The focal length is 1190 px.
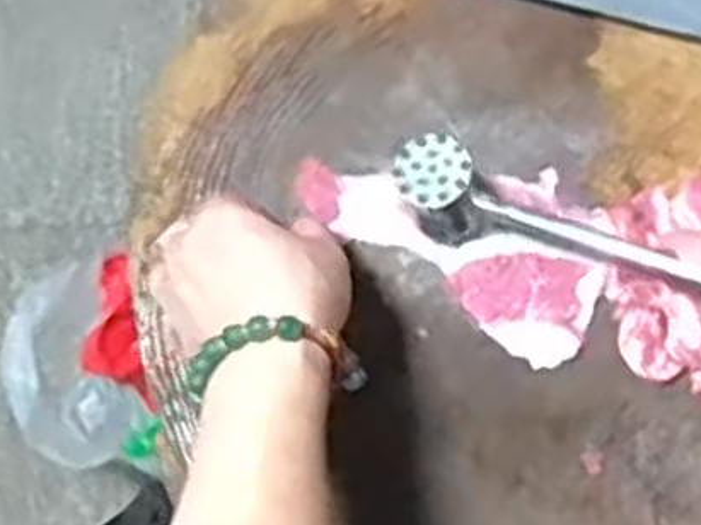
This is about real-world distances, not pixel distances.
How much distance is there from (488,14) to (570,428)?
0.728 feet

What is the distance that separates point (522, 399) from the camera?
0.570 metres

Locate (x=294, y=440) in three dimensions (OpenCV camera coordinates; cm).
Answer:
(-1.9, 6.3, 42.8)

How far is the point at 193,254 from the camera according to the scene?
20.44 inches

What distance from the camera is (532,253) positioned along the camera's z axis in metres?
0.578

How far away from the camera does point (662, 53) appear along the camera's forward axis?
1.966ft

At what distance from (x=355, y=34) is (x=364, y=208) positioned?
0.318 feet

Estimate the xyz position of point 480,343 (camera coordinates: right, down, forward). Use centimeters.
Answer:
(6.4, 4.0, 57.8)

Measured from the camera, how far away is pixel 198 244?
52.0 cm

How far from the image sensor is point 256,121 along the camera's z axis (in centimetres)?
62.8

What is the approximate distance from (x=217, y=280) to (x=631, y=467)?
21.6 cm

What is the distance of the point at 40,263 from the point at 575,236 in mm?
1053

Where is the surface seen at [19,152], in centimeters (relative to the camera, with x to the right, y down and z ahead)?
(-39.7, -13.4, 151.1)

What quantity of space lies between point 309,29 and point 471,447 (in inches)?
9.32

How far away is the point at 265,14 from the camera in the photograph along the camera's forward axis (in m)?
0.645

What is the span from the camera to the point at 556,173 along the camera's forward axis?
597mm

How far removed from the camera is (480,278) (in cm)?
58.3

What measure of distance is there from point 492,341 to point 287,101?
16.8 cm
